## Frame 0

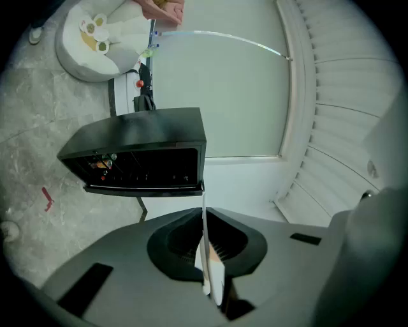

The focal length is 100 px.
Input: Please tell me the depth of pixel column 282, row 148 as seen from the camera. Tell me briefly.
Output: About 1.40 meters from the camera.
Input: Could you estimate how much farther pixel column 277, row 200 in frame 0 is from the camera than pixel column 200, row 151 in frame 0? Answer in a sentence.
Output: Pixel column 277, row 200 in frame 0 sits 1.26 meters further back.
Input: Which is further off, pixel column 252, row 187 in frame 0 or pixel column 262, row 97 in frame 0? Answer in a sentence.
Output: My answer is pixel column 252, row 187 in frame 0.
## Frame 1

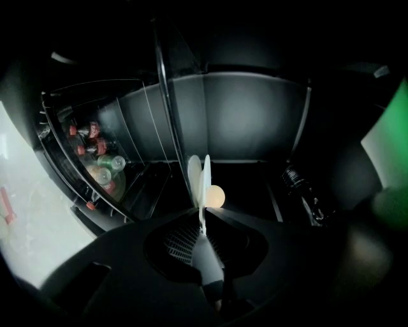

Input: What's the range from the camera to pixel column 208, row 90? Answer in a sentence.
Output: It's about 0.22 meters away.
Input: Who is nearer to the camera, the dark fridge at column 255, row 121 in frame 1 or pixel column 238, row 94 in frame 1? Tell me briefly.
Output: Pixel column 238, row 94 in frame 1.
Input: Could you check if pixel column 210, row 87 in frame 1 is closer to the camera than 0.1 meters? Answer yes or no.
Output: No.
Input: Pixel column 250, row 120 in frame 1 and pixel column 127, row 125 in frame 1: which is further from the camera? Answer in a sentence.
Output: Pixel column 127, row 125 in frame 1 is further away.
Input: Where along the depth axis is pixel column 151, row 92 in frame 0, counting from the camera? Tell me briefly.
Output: 0.94 meters from the camera.
